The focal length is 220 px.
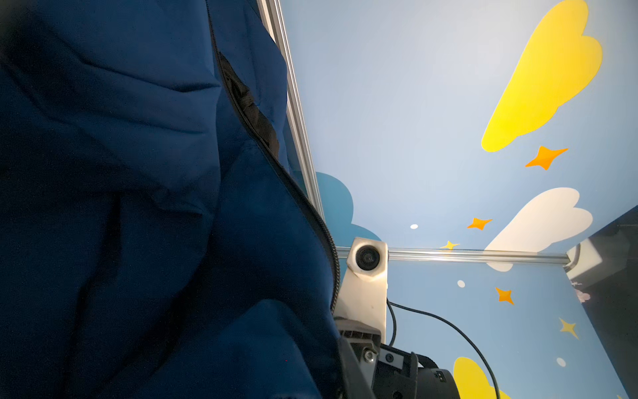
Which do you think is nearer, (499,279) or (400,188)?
(400,188)

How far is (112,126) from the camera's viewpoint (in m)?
0.12

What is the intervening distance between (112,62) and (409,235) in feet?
2.85

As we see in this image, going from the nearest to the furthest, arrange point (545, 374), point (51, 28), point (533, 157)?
point (51, 28), point (533, 157), point (545, 374)

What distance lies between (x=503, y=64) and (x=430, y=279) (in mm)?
661

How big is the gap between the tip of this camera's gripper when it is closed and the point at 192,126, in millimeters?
137

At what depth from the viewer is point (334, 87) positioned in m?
0.46

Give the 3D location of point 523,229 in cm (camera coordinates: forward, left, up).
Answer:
(72.6, -68.1, -2.8)

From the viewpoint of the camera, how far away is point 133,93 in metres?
0.12

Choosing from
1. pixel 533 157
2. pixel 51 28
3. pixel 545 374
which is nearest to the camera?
pixel 51 28

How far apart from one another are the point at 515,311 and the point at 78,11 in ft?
3.53

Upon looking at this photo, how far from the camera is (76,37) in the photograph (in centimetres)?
10.0

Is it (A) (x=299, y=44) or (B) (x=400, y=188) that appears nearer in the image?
(A) (x=299, y=44)

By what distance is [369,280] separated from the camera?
18.6 cm

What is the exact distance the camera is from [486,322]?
0.74m

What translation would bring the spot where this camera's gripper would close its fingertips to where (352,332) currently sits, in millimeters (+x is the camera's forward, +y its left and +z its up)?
(73, -29, -27)

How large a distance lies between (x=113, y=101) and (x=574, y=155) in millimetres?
793

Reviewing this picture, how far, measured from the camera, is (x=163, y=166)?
136 mm

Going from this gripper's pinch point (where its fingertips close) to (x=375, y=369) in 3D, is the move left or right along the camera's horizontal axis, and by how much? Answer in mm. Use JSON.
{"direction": "right", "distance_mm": 45}

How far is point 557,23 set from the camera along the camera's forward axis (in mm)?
340

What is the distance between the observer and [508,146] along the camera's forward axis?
50.9cm

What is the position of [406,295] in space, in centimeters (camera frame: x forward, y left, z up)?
(83.4, -34.5, -26.1)

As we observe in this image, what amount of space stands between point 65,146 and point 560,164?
32.32 inches

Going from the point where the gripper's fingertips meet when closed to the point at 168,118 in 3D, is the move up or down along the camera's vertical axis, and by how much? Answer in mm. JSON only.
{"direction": "up", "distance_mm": 106}

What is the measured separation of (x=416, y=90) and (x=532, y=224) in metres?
0.61

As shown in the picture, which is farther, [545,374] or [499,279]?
[499,279]

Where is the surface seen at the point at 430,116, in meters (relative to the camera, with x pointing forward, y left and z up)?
(0.478, -0.251, 0.207)
